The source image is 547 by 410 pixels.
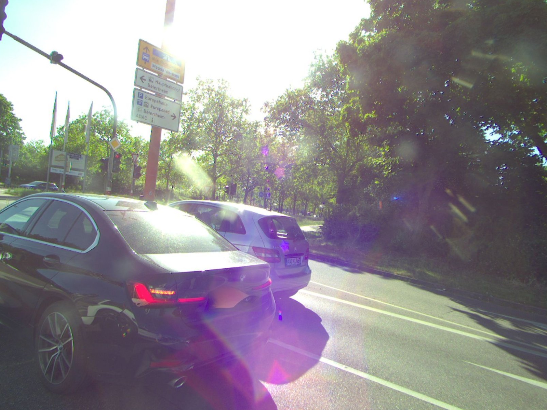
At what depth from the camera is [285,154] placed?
98.6 ft

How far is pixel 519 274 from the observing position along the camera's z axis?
11.0 meters

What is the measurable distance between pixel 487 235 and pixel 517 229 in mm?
2329

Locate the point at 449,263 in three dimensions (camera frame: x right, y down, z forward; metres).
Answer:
(6.48, 2.08, 12.48)

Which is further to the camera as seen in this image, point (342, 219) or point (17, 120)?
point (17, 120)

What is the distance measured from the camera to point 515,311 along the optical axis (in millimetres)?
8317

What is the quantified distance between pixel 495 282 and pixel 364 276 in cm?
432

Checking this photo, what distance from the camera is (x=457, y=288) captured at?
32.3 ft

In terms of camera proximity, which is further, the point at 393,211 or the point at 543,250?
the point at 393,211

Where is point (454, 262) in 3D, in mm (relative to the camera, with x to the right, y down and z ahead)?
(6518, 2013, 12194)

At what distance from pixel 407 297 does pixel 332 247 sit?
7633 mm

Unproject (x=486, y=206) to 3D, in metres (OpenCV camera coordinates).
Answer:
(8.94, 0.06, 14.27)

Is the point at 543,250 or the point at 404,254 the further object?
the point at 404,254

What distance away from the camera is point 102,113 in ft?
130

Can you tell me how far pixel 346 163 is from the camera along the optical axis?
27916mm

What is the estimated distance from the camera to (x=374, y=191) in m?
19.3

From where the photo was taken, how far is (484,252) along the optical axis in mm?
11987

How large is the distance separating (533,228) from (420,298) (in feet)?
22.4

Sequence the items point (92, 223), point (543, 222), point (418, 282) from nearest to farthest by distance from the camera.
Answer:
point (92, 223) < point (418, 282) < point (543, 222)

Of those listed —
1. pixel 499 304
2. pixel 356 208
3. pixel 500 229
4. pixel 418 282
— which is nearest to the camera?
pixel 499 304

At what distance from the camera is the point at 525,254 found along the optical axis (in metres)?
11.0

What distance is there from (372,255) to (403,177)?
3.52m

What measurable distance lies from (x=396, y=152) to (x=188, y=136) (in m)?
26.0
